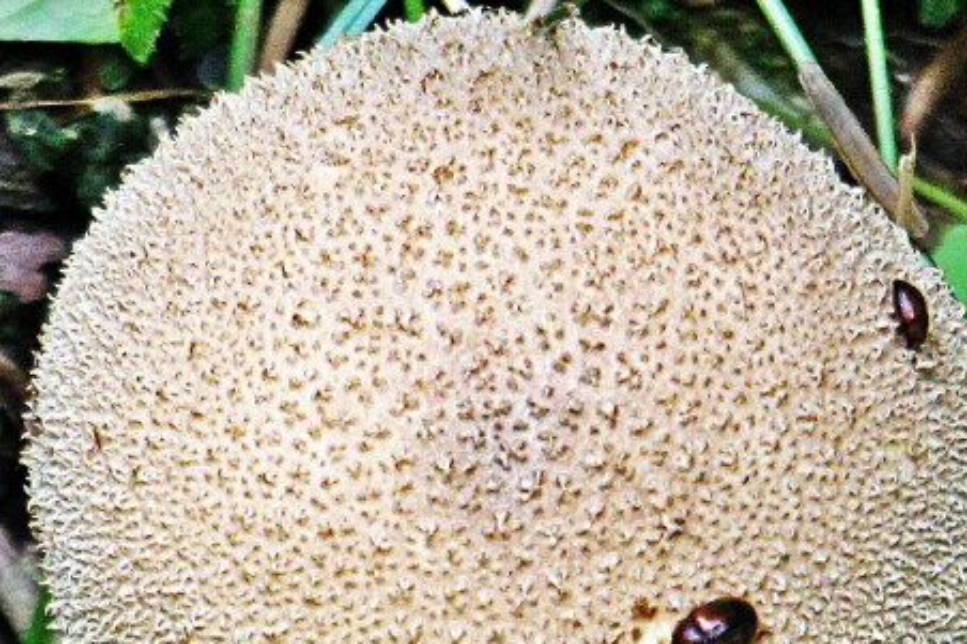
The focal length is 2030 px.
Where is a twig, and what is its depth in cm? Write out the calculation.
Position in the image: (861, 150)
Opposite edges: (801, 65), (921, 238)
Size in the image = √((921 - 801)² + (238 - 65)²) = 211 px
Physical size ≈ 1.1 cm
Depth = focal length × physical size / size in the image = 2030 × 1.1 / 211 = 10.6 cm
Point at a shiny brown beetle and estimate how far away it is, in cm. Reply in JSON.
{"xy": [713, 632], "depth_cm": 8.8}
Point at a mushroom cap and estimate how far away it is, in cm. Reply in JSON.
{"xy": [516, 493], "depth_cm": 8.8}
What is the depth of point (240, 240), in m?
0.091
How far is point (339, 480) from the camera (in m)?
0.087
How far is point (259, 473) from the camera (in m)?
0.088
